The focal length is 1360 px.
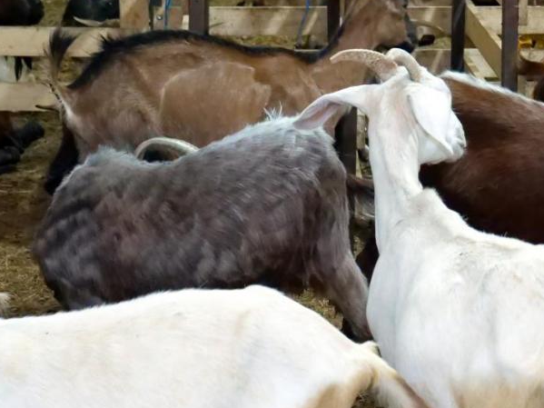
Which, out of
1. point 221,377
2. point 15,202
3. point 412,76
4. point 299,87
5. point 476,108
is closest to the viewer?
point 221,377

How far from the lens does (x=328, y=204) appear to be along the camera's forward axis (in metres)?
5.28

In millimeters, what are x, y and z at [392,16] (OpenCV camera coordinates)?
(661, -1023, 7430)

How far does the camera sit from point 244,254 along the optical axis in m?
5.17

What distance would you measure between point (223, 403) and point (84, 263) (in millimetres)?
1739

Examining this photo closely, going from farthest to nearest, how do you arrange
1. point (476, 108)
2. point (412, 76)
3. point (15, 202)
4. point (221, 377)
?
point (15, 202) > point (476, 108) > point (412, 76) > point (221, 377)

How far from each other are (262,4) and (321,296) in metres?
6.44

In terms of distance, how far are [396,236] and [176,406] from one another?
41.5 inches

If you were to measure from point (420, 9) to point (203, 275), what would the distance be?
155 inches

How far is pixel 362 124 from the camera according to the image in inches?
333

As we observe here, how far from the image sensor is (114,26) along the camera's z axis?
28.1ft

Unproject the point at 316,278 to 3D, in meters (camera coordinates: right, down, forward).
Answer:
(0.18, 0.30, 5.40)

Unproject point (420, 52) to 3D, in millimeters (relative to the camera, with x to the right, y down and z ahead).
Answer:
(923, -940, 8416)

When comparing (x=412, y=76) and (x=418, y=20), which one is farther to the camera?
(x=418, y=20)

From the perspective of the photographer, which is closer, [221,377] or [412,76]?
[221,377]

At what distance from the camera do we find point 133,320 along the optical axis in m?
3.82

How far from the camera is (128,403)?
12.1 feet

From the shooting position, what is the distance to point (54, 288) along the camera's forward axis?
5344 mm

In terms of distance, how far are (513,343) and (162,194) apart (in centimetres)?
193

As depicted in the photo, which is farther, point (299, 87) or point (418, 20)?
point (418, 20)

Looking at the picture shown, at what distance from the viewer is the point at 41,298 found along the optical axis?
6.92 m

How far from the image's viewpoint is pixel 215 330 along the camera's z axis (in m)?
3.71

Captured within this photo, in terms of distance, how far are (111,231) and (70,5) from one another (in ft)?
18.1
